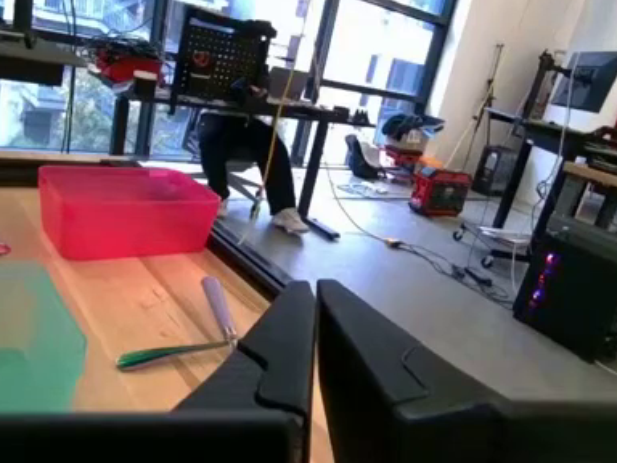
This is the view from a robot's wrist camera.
[request] If we cropped this photo down to only its right half, would the green handle at column 132, row 359 still be in it?
[reply] No
[request] If the right side of the image is trimmed away right up to the gripper, is the purple handle at column 211, row 285 removed?
[reply] No
[request] Nudging the purple handle at column 211, row 285 sideways with fingers on its left side in the camera's view: toward the gripper or away from the gripper?
[reply] Toward the gripper
[request] Which side of the image centre has room free of the green handle at column 132, row 359, right or left?
[reply] Right
